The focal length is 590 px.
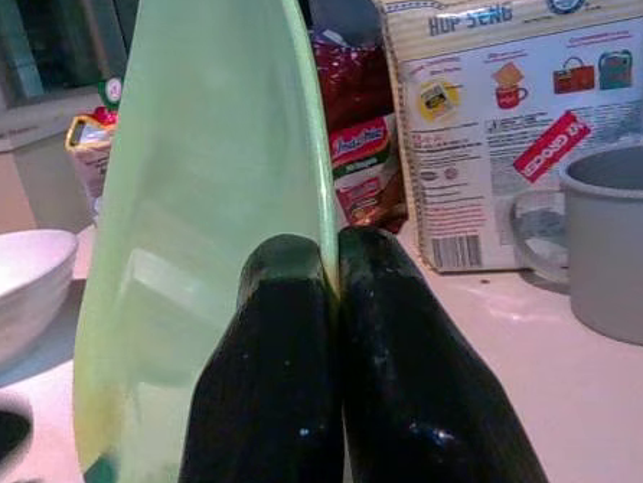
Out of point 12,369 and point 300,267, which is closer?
point 300,267

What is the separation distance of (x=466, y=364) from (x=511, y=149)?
301 millimetres

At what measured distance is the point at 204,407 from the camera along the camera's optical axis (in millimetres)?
63

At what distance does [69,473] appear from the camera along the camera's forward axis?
253mm

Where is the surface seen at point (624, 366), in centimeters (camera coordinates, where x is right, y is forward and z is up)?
(13.9, 27.9, -5.8)

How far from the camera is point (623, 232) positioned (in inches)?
10.82

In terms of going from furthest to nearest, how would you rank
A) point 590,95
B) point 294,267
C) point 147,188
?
point 590,95, point 147,188, point 294,267

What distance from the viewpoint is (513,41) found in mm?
317

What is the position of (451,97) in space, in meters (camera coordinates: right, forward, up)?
(0.076, 0.339, 0.084)

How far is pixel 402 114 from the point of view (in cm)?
36.2

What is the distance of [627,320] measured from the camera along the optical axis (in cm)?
29.1

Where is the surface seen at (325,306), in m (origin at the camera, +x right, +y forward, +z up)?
(0.000, 0.072, -0.008)

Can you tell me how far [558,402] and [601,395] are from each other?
1.9cm

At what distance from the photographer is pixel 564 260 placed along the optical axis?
0.36m

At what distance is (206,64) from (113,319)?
117 millimetres

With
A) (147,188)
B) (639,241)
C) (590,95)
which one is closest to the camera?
(147,188)

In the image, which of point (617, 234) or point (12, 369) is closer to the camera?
point (617, 234)

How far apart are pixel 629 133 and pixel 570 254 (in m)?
0.07

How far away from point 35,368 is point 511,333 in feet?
0.94

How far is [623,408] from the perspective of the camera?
0.25 metres

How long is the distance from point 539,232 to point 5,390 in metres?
0.34

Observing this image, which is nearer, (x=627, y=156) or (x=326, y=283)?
(x=326, y=283)

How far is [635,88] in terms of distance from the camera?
1.026 feet
